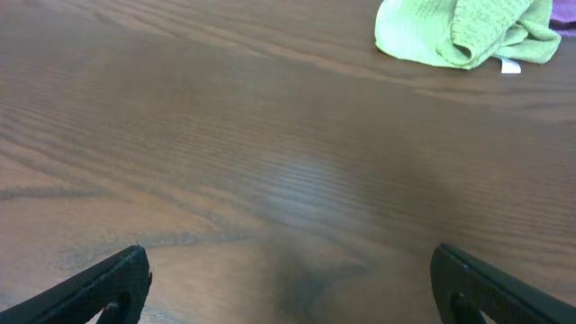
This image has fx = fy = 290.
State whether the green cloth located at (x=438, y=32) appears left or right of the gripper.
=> right
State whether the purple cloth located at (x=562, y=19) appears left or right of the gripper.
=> right
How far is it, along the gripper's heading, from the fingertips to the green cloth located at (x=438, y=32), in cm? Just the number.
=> 27.6
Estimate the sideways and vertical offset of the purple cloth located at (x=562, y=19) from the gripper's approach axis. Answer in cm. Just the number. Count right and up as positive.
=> 31.6, 8.0
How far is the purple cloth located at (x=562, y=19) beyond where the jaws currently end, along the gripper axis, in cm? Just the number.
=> 30.1
